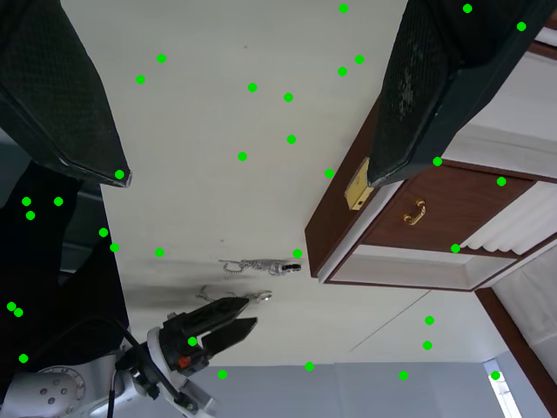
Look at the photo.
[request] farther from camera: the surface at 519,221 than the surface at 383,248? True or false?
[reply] false
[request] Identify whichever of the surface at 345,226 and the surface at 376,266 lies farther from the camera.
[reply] surface at 376,266
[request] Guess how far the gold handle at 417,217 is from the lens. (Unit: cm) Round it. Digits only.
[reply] 21
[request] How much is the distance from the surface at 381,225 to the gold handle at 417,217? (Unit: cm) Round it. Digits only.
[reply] 2
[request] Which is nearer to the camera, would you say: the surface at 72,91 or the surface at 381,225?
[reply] surface at 72,91
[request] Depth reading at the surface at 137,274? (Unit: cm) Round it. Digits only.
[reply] 36
